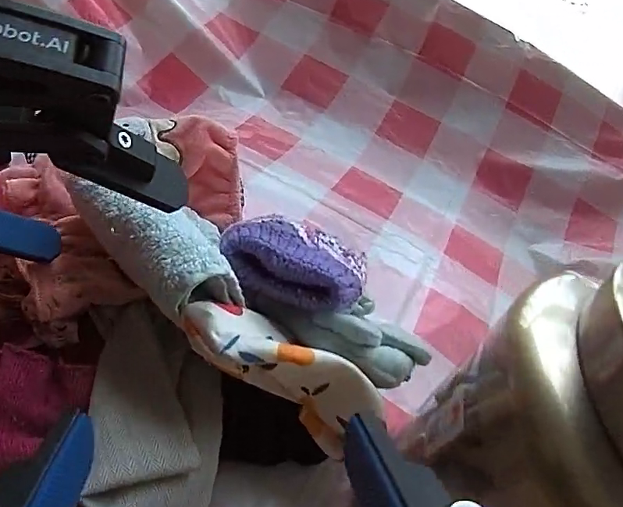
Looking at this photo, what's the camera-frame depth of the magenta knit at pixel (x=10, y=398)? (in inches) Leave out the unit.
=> 7.2
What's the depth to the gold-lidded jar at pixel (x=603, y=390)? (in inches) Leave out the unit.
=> 5.0
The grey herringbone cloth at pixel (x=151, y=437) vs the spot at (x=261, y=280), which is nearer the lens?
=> grey herringbone cloth at pixel (x=151, y=437)
